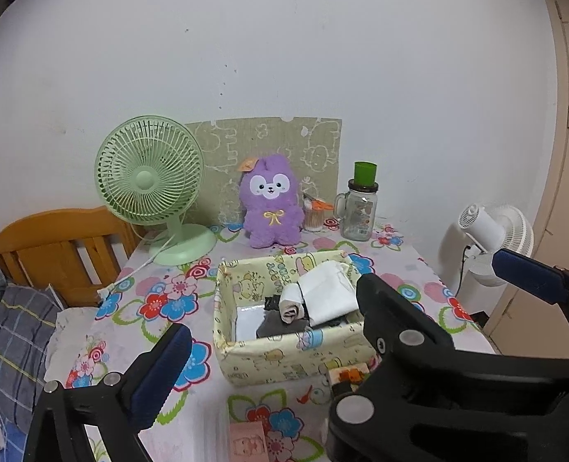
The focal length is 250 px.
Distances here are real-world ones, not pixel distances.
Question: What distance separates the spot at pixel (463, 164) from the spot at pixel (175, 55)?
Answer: ~91.8 centimeters

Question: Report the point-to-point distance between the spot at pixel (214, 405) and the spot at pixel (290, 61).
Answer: ~69.6 centimeters

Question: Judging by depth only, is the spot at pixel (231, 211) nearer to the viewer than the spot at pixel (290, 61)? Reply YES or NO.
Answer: NO

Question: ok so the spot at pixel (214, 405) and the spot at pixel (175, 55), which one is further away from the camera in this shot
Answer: the spot at pixel (175, 55)

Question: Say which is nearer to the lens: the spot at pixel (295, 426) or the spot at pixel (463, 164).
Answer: the spot at pixel (295, 426)

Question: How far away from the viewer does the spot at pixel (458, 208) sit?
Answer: ~76.2 centimeters

